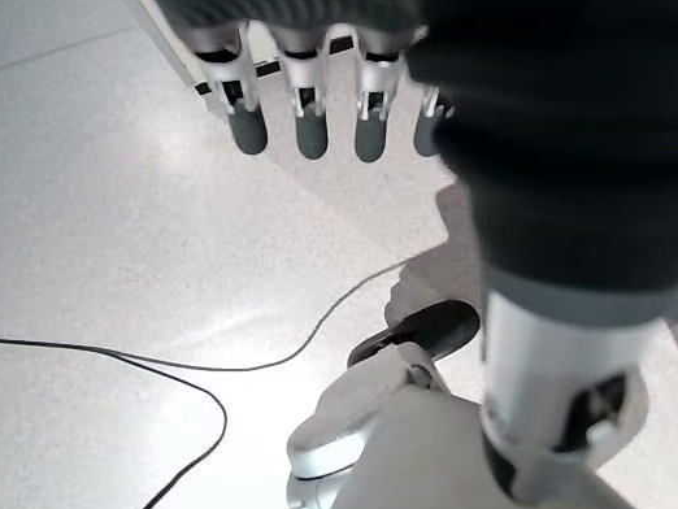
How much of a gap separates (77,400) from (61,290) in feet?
0.57

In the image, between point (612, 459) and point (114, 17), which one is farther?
point (114, 17)

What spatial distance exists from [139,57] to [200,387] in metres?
0.57

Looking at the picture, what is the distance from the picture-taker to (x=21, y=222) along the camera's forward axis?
0.67 m

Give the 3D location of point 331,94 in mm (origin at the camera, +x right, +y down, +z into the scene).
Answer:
(-11, -256, 672)

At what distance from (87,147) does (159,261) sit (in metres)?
0.24

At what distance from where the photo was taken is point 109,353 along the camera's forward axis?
595mm

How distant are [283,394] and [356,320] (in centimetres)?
14.9

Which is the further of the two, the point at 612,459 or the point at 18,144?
the point at 18,144

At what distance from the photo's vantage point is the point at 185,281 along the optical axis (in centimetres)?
61.4

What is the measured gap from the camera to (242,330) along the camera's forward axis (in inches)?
23.11

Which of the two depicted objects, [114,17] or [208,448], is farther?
[114,17]

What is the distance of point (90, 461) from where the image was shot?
1.826ft

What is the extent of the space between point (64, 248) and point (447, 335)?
0.61 m

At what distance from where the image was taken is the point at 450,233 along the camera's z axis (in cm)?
59.2

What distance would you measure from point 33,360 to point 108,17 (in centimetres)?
59.5

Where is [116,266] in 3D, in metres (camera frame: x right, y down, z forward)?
(-0.347, 0.021, 0.630)

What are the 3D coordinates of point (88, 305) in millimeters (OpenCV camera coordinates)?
(-385, 81, 617)

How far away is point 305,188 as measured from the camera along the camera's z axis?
0.64 m

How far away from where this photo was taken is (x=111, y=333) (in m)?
0.60

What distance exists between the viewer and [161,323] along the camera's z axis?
1.966 ft
